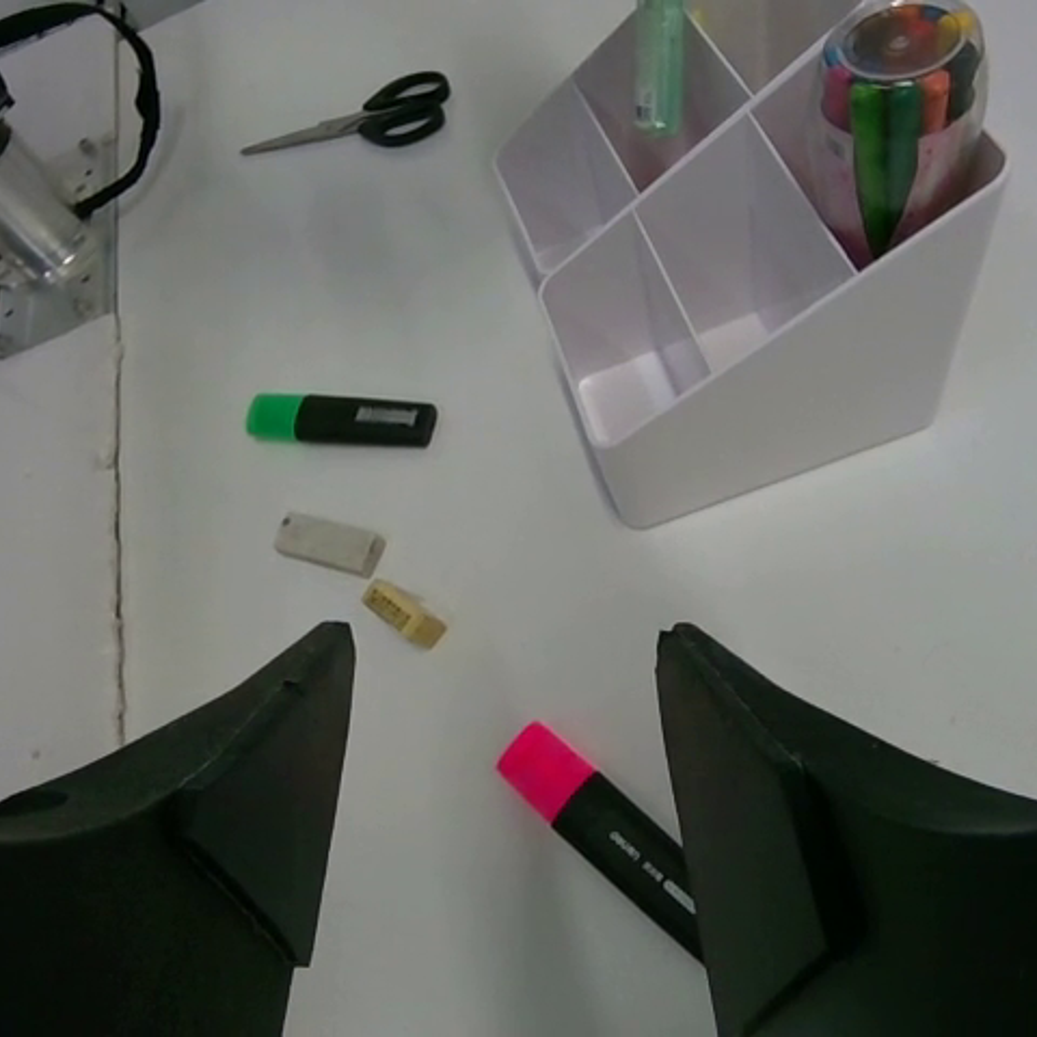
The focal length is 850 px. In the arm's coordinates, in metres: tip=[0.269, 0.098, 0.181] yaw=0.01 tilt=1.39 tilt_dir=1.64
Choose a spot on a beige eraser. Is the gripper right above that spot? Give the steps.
Beige eraser: pixel (398, 605)
Going straight down, the gripper lands at: (651, 837)
Error right in the picture: about -0.100 m
Error up in the picture: about 0.100 m
Picture right, in the arm's axes = (cos(yaw), sin(yaw)) = (cos(0.01), sin(0.01)) = (1.000, 0.010)
Picture up, in the arm's axes = (-sin(yaw), cos(yaw)) = (-0.010, 1.000)
Move = error right * picture right + error up * picture up = -0.100 * (1.000, 0.010) + 0.100 * (-0.010, 1.000) = (-0.101, 0.099) m
New position = tip + move = (0.269, 0.098) + (-0.101, 0.099) = (0.168, 0.197) m
Distance to move = sqrt((-0.101)^2 + 0.099^2) = 0.141 m
Lined up (within 0.02 m)? 0.141 >= 0.02, so no
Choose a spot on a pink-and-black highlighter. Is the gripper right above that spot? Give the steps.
Pink-and-black highlighter: pixel (584, 809)
Going straight down, the gripper lands at: (651, 837)
Error right in the picture: about -0.024 m
Error up in the picture: about 0.011 m
Picture right, in the arm's axes = (cos(yaw), sin(yaw)) = (cos(0.01), sin(0.01)) = (1.000, 0.010)
Picture up, in the arm's axes = (-sin(yaw), cos(yaw)) = (-0.010, 1.000)
Move = error right * picture right + error up * picture up = -0.024 * (1.000, 0.010) + 0.011 * (-0.010, 1.000) = (-0.024, 0.011) m
New position = tip + move = (0.269, 0.098) + (-0.024, 0.011) = (0.245, 0.109) m
Distance to move = sqrt((-0.024)^2 + 0.011^2) = 0.026 m
Lined up (within 0.02 m)? 0.026 >= 0.02, so no
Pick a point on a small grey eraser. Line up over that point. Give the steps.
Small grey eraser: pixel (316, 541)
Going straight down, the gripper lands at: (651, 837)
Error right in the picture: about -0.152 m
Error up in the picture: about 0.147 m
Picture right, in the arm's axes = (cos(yaw), sin(yaw)) = (cos(0.01), sin(0.01)) = (1.000, 0.010)
Picture up, in the arm's axes = (-sin(yaw), cos(yaw)) = (-0.010, 1.000)
Move = error right * picture right + error up * picture up = -0.152 * (1.000, 0.010) + 0.147 * (-0.010, 1.000) = (-0.153, 0.145) m
New position = tip + move = (0.269, 0.098) + (-0.153, 0.145) = (0.116, 0.243) m
Distance to move = sqrt((-0.153)^2 + 0.145^2) = 0.211 m
Lined up already (within 0.02 m)? 0.211 >= 0.02, so no
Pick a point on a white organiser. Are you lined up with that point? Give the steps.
White organiser: pixel (739, 312)
Going straight down, the gripper lands at: (651, 837)
Error right in the picture: about 0.062 m
Error up in the picture: about 0.236 m
Picture right, in the arm's axes = (cos(yaw), sin(yaw)) = (cos(0.01), sin(0.01)) = (1.000, 0.010)
Picture up, in the arm's axes = (-sin(yaw), cos(yaw)) = (-0.010, 1.000)
Move = error right * picture right + error up * picture up = 0.062 * (1.000, 0.010) + 0.236 * (-0.010, 1.000) = (0.060, 0.237) m
New position = tip + move = (0.269, 0.098) + (0.060, 0.237) = (0.329, 0.335) m
Distance to move = sqrt(0.060^2 + 0.237^2) = 0.244 m
Lined up (within 0.02 m)? 0.244 >= 0.02, so no
